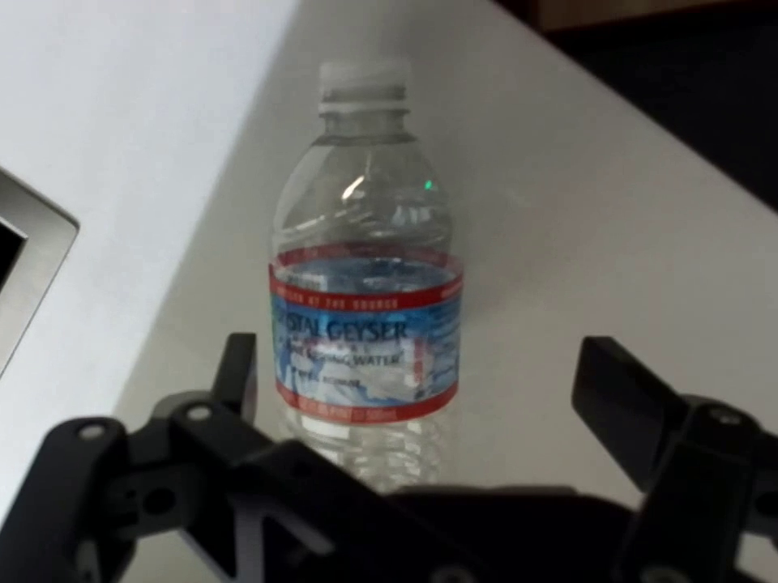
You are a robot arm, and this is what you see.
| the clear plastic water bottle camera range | 17 cm |
